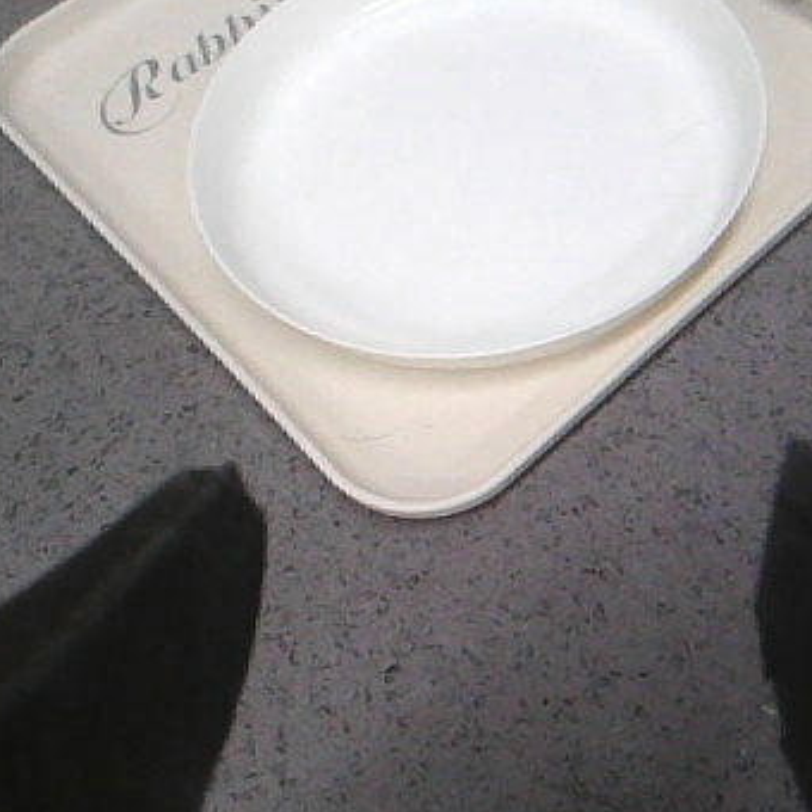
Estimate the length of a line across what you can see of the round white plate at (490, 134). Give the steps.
Actual size ≈ 18.0 cm
Edges: (191, 174), (762, 117)
Size in pixels = √((762 - 191)² + (174 - 117)²) = 574 px
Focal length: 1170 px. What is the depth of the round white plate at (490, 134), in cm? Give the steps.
Distance from the camera = focal length · actual size / size in pixels = 1170 · 18.0 / 574 = 36.7 cm
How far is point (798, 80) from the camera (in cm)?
38.9
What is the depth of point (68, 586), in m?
0.088
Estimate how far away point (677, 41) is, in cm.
39.3
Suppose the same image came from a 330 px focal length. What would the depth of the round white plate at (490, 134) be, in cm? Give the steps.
Distance from the camera = focal length · actual size / size in pixels = 330 · 18.0 / 574 = 10.3 cm
